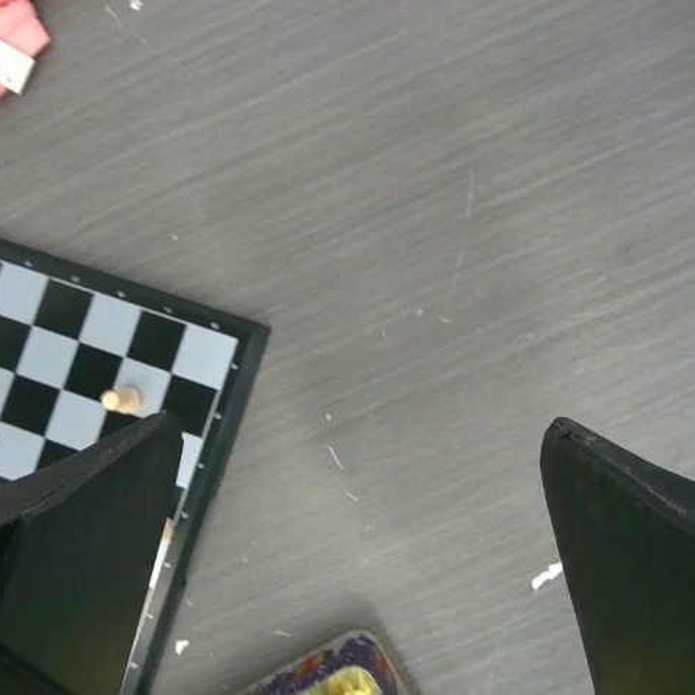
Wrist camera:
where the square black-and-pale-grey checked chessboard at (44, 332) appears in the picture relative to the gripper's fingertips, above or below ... above
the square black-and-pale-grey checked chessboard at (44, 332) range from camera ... 39 centimetres
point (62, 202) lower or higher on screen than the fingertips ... higher
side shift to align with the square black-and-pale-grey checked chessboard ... 20 centimetres left
